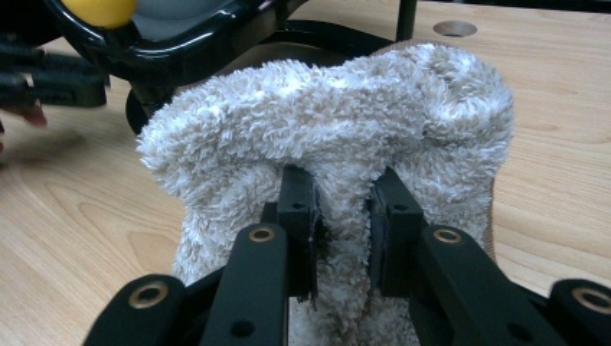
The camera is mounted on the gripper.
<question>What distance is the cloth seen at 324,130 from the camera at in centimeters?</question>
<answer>9.3</answer>
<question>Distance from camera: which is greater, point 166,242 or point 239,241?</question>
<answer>point 166,242</answer>
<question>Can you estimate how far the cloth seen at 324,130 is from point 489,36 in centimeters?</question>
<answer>36.2</answer>
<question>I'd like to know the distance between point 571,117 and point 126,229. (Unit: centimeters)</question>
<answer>34.7</answer>
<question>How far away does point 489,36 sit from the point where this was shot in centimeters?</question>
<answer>35.5</answer>
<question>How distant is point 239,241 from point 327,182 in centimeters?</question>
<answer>3.5</answer>
